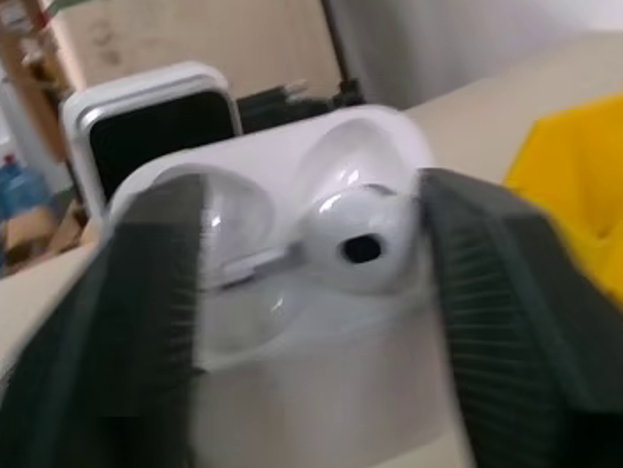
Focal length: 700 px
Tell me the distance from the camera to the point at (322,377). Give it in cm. 10 cm
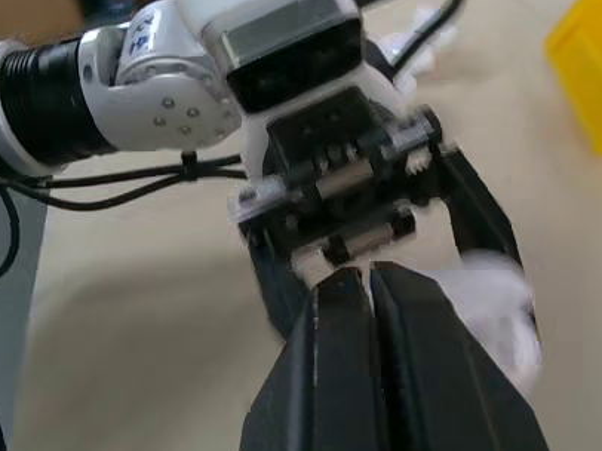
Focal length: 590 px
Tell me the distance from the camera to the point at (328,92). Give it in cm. 20 cm
